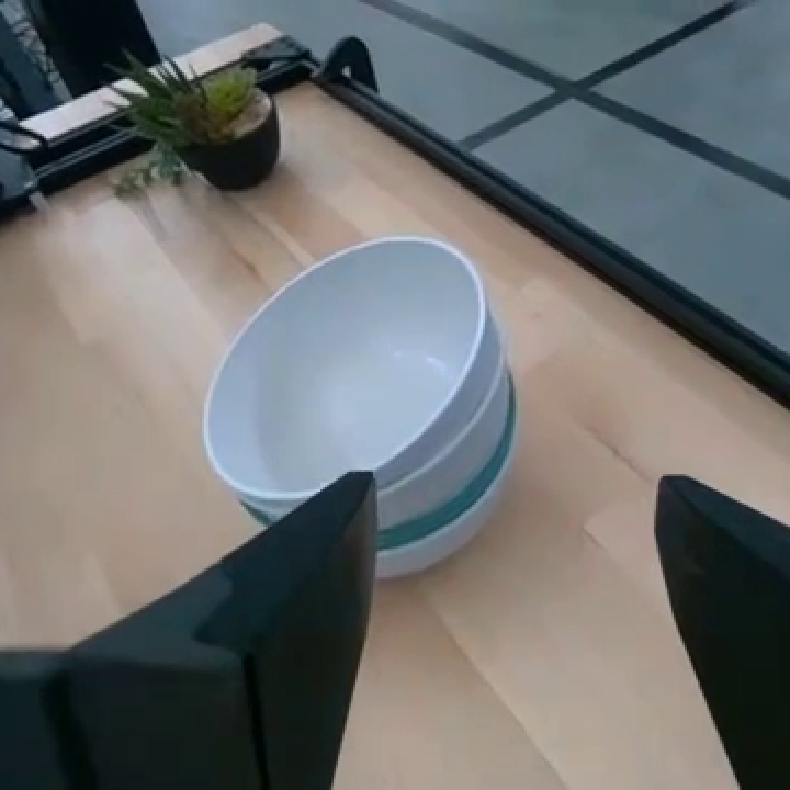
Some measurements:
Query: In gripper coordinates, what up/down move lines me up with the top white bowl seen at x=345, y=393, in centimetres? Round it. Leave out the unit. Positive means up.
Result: -8
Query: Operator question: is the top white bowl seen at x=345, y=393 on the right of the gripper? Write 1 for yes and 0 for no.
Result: 0
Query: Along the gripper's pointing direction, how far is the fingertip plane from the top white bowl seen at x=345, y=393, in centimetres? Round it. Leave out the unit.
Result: 27
